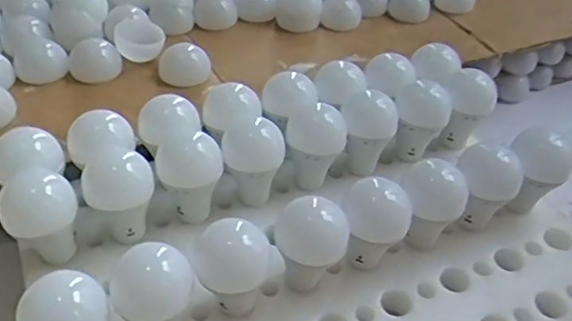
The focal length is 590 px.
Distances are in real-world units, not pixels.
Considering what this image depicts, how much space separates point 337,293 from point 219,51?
41.9cm

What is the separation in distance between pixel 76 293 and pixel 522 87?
807 mm

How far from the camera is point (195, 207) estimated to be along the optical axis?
1.997 ft

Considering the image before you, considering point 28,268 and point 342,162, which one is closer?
point 28,268

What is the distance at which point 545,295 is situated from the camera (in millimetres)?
588

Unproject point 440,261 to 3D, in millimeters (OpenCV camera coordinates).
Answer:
(161, 105, 611)

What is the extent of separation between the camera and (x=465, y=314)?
0.561 m

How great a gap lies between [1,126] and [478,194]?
537 millimetres

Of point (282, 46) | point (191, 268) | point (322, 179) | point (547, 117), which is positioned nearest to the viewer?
point (191, 268)

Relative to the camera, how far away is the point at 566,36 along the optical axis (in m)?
0.981

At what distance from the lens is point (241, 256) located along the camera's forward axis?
1.620 feet

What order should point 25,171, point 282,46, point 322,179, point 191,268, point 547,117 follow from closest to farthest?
point 191,268 → point 25,171 → point 322,179 → point 282,46 → point 547,117

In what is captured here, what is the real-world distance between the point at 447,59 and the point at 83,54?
0.463m

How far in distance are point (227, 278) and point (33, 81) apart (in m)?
0.414

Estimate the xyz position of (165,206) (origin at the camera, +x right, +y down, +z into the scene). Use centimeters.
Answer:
(-12.5, 4.8, 61.1)

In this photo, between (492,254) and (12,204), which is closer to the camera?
(12,204)

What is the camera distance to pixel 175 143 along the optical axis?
1.886 ft

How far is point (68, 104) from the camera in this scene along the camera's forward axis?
2.395 ft

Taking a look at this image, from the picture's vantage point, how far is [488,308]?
1.866 feet

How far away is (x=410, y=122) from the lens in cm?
68.2

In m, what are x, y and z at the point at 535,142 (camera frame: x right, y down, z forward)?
(0.267, -0.019, 0.630)

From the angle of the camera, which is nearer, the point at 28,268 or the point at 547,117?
the point at 28,268

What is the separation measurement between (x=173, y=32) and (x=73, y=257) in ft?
1.326
